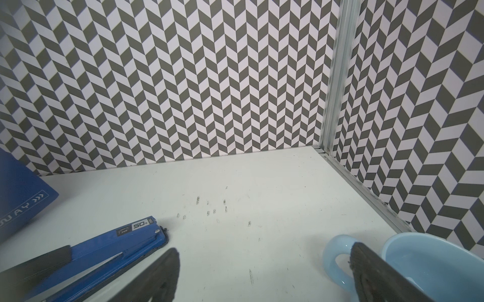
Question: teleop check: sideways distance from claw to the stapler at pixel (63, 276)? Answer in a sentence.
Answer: The lateral move that lines the hand up with the stapler at pixel (63, 276) is 20.4cm left.

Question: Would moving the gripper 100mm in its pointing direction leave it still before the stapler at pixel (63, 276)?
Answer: nope

